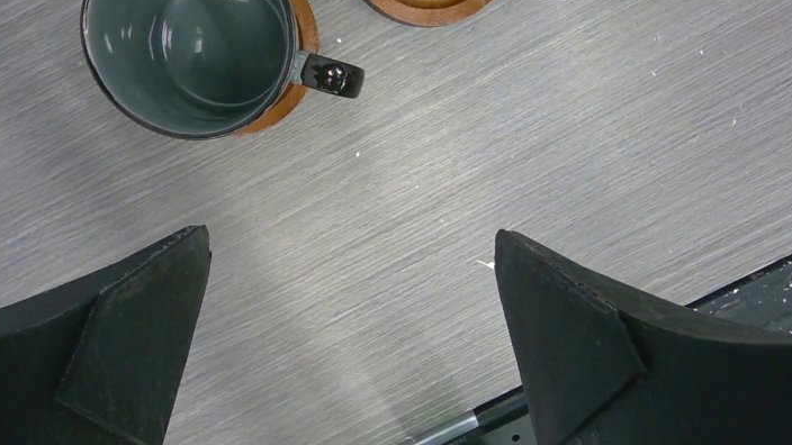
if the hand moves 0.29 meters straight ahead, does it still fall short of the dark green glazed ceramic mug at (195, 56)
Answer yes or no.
no

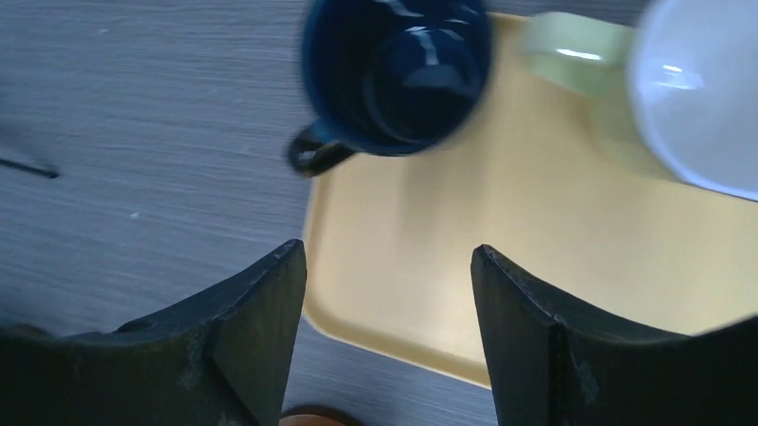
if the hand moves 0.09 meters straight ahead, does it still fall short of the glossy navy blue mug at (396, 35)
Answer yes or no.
yes

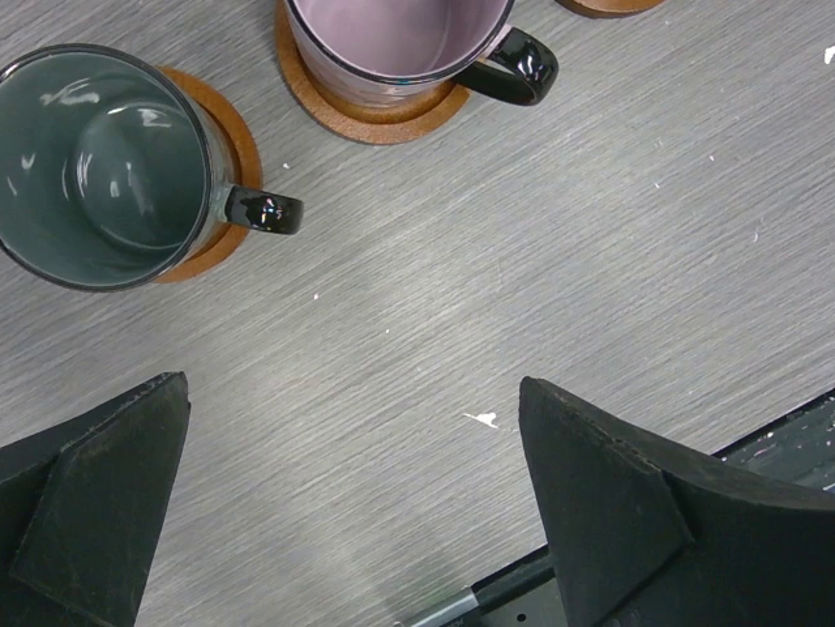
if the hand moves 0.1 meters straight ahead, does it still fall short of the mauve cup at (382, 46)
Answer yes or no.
yes

